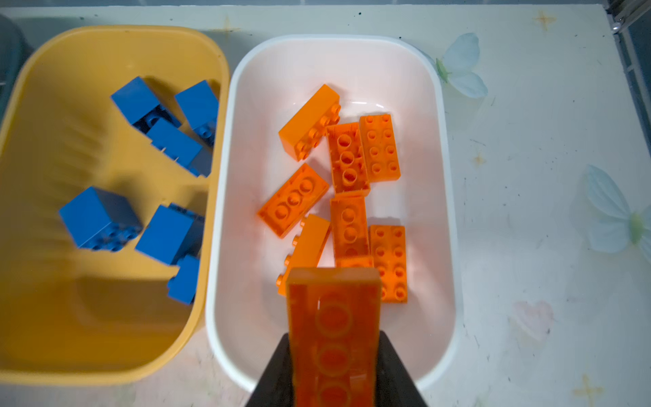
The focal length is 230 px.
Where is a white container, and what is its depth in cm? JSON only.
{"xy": [380, 75], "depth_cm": 21.3}
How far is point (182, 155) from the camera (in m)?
0.201
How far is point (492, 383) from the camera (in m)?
0.199
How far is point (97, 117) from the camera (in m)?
0.227
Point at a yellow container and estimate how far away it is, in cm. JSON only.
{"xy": [93, 325], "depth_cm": 19.8}
